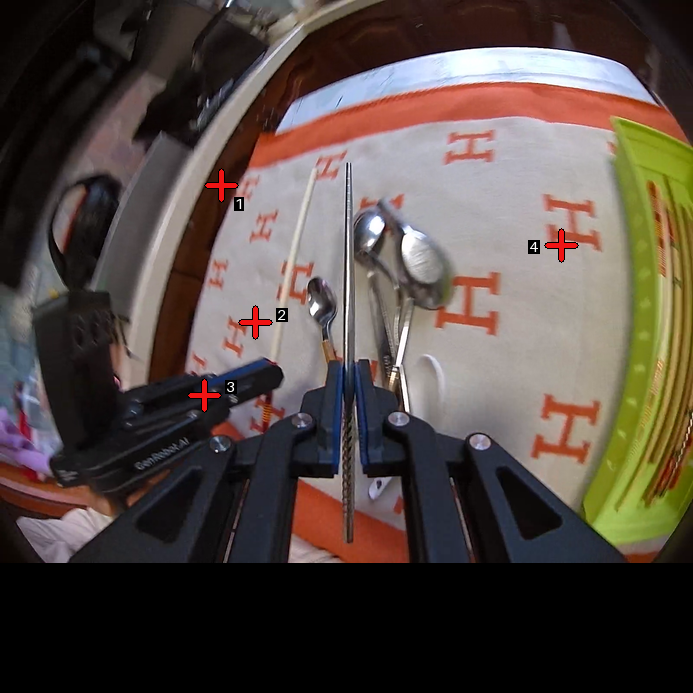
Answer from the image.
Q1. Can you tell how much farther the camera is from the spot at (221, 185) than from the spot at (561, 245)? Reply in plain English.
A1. Around 290 mm deeper.

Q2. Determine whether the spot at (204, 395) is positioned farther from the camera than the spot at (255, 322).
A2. no

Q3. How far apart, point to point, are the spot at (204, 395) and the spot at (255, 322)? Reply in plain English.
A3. I'd say 162 mm.

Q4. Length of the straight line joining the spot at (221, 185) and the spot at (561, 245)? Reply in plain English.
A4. Just about 515 mm.

